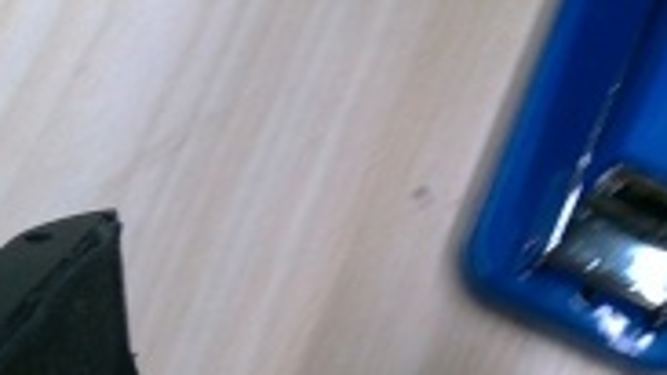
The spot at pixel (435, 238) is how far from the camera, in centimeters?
15.5 centimetres
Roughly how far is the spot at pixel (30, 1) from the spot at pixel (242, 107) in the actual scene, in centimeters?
4.9 centimetres
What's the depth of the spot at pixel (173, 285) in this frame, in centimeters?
15.3 centimetres
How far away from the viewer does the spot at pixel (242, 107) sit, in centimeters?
16.3 centimetres
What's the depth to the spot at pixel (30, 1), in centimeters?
17.0 centimetres
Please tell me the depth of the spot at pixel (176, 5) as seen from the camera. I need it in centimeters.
17.0 centimetres
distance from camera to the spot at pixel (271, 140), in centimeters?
16.1 centimetres
